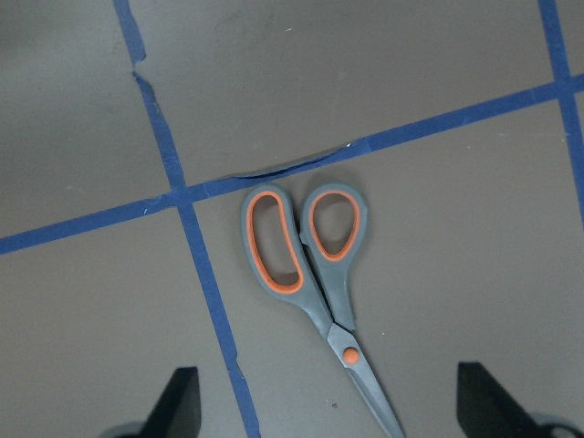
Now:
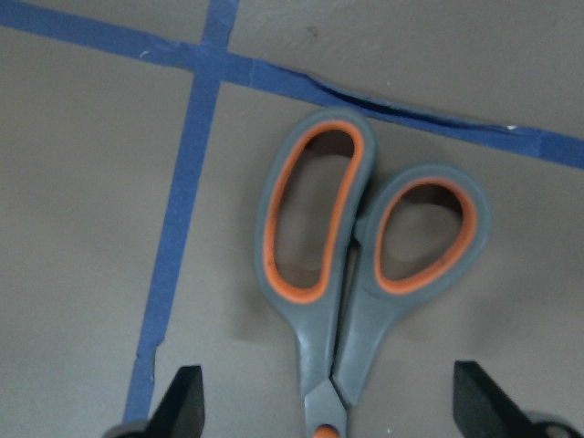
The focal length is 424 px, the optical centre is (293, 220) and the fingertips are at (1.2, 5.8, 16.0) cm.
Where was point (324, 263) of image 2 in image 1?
[296, 265]
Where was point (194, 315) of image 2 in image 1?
[245, 330]
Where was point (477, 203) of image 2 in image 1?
[351, 193]
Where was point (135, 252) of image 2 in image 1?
[196, 314]
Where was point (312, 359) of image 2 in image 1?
[318, 317]
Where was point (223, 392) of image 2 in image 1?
[284, 363]
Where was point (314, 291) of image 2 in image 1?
[299, 282]
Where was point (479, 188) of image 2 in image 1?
[349, 185]
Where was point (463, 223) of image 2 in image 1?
[352, 205]
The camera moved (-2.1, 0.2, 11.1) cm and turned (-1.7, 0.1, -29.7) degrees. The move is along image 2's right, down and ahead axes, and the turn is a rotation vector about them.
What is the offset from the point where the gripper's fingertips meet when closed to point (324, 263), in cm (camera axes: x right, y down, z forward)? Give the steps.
Match in image 1: (296, 265)
Lens distortion: small
Corrected for the turn = (296, 265) rotated by (1.7, -0.1, 29.7) degrees = (276, 248)
Shift in x = 276 - 324 = -48 px
Pixels from centre = 276 - 293 = -17 px
Depth = (focal length * move right - pixels from centre * move ahead) / shift = (424 * (-2.1) - (-17) * 11.1) / (-48) = (-890.4 - (-188.7)) / (-48) = -701.7 / (-48) = 14.6 cm
Right of the camera = (x - centre x) * depth / focal length = (324 - 293) * 14.6 / 424 = 1.1 cm
Down from the camera = (y - centre y) * depth / focal length = (263 - 220) * 14.6 / 424 = 1.5 cm
Offset = (right, down, depth) - fingertips = (1.1, 1.5, 14.6) - (1.2, 5.8, 16.0) = (-0.1, -4.3, -1.4) cm
Between the fingers? no
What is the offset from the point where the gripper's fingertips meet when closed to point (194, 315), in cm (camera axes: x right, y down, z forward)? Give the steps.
Match in image 1: (245, 330)
Lens distortion: small
Corrected for the turn = (245, 330) rotated by (1.7, -0.1, 29.7) degrees = (200, 279)
Shift in y = 279 - 315 = -36 px
Pixels from centre = 279 - 220 = 59 px
Depth = (focal length * move down - pixels from centre * move ahead) / shift = (424 * 0.2 - 59 * 11.1) / (-36) = (84.8 - 654.9) / (-36) = -570.1 / (-36) = 15.8 cm
Right of the camera = (x - centre x) * depth / focal length = (194 - 293) * 15.8 / 424 = -3.7 cm
Down from the camera = (y - centre y) * depth / focal length = (315 - 220) * 15.8 / 424 = 3.5 cm
Offset = (right, down, depth) - fingertips = (-3.7, 3.5, 15.8) - (1.2, 5.8, 16.0) = (-4.9, -2.3, -0.2) cm
Between the fingers? no
